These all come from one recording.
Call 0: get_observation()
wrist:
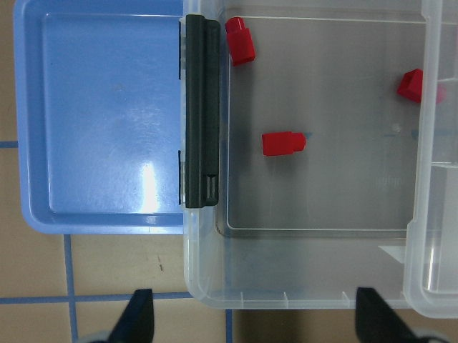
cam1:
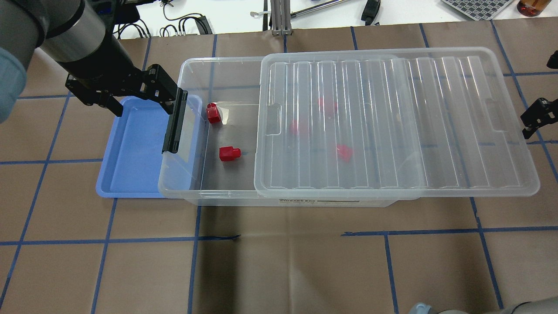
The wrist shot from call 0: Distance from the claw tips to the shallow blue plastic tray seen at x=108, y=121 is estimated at 392 millimetres.
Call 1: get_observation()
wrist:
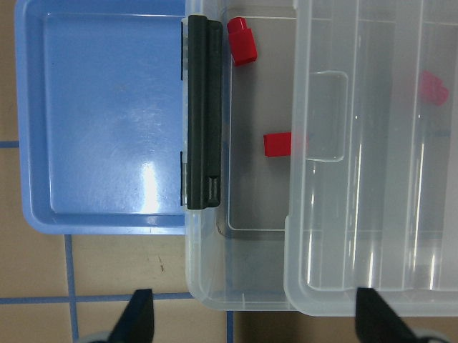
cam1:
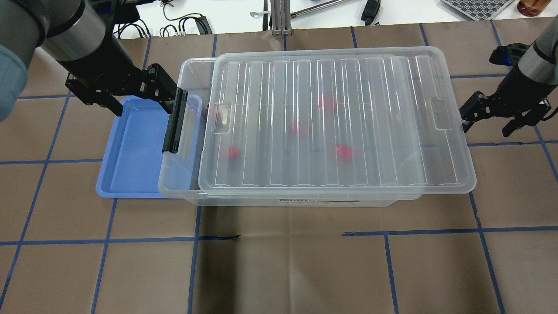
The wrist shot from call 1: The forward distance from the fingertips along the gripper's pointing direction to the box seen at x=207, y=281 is 170 millimetres.
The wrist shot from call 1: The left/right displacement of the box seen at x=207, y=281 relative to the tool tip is 37 millimetres to the left.
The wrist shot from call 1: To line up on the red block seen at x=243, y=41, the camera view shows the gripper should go up.
